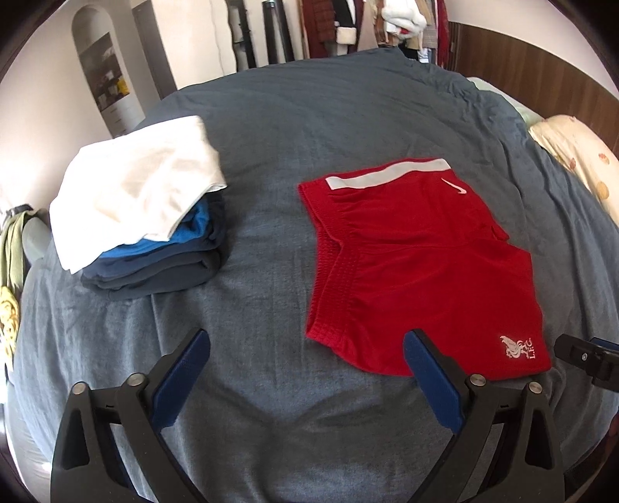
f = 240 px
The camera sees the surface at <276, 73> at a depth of 83.1 cm.
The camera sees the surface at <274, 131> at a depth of 46.3 cm.
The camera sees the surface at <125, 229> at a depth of 17.4 cm.
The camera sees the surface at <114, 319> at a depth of 24.5 cm.
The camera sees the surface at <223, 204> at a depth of 32.5 cm.
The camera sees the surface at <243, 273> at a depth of 26.8 cm.
